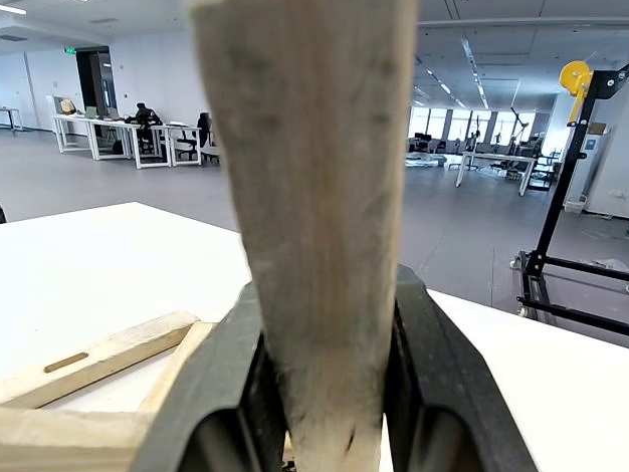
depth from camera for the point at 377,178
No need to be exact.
around 5 centimetres

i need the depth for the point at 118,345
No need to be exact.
around 29 centimetres

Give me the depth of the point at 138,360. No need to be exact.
around 29 centimetres

